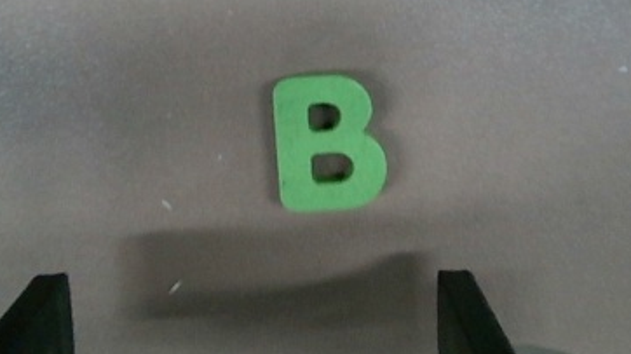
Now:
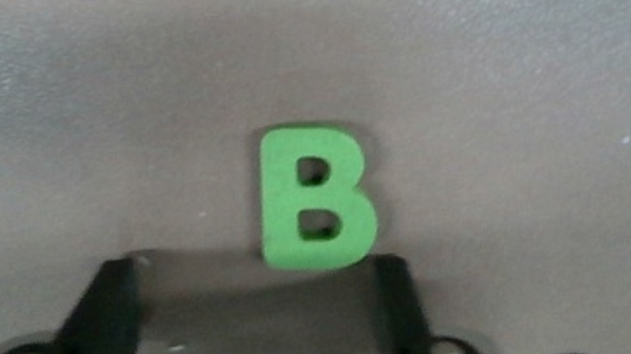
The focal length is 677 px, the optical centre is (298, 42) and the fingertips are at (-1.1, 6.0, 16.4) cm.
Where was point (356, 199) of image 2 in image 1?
[366, 142]
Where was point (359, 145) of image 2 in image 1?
[367, 90]
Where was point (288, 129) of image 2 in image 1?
[298, 78]
